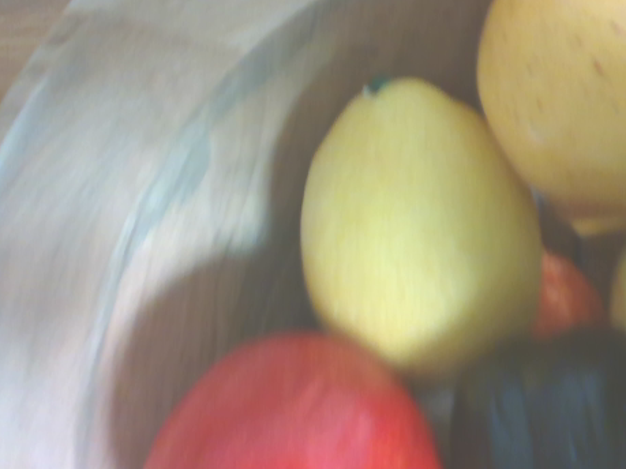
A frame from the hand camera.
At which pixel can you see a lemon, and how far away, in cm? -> (419, 224), 20.6 cm
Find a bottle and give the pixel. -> I'd need a view that shows the bottle, and this one doesn't.
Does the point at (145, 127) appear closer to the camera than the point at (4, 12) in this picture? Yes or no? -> Yes
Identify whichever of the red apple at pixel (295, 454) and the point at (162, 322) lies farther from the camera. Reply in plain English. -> For the red apple at pixel (295, 454) versus the point at (162, 322), the deeper object is the point at (162, 322).
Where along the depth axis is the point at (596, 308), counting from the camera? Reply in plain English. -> The point at (596, 308) lies at roughly 24.1 cm from the camera.
